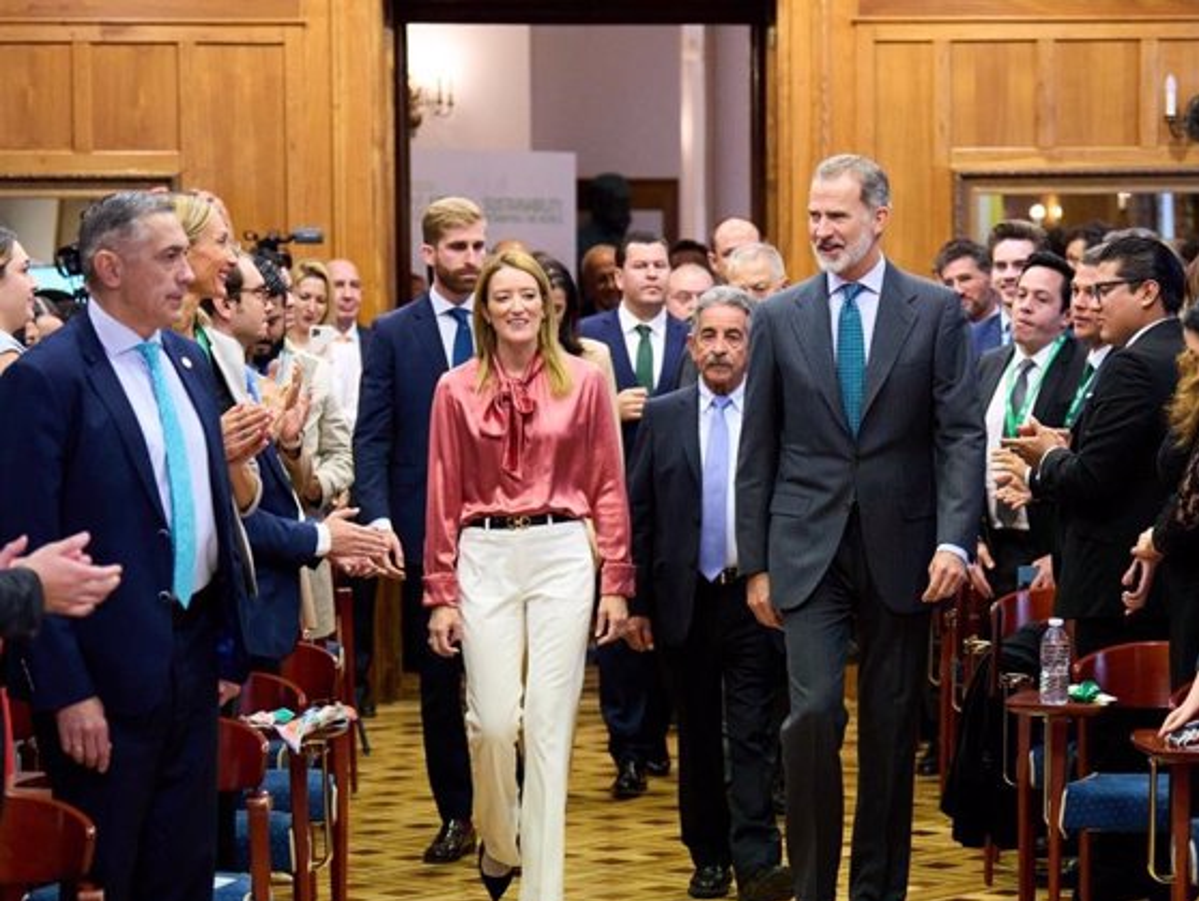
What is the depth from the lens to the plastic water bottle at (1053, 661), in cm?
727.7
